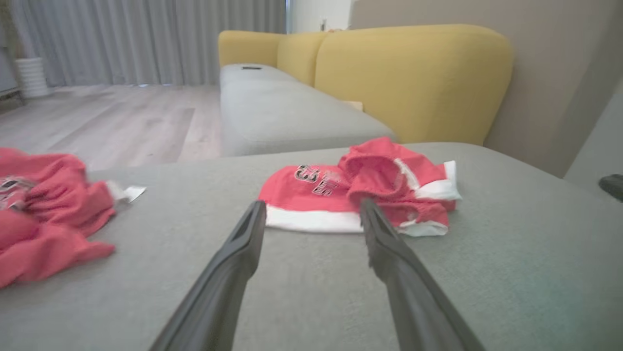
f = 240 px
The distance between the lens and the garment seen at (x=360, y=190) is 266 mm.
Looking at the spot at pixel (x=483, y=108) and the spot at pixel (x=437, y=197), the camera sits closer to the spot at pixel (x=437, y=197).
The front-to-back separation from the spot at pixel (x=92, y=187) back to the spot at pixel (x=46, y=136) is 1176 mm.
